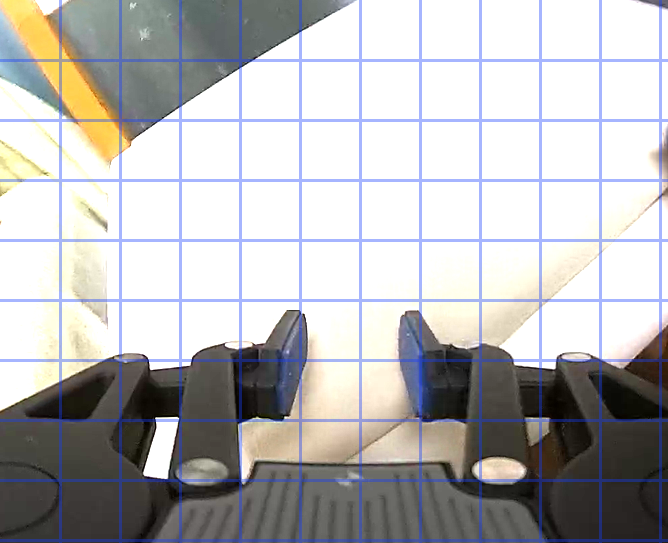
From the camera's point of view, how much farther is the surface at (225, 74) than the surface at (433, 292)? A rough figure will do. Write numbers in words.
Fifty centimetres.
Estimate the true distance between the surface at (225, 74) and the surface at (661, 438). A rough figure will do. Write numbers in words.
Seventy-one centimetres.
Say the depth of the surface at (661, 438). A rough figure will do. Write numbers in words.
Six centimetres.
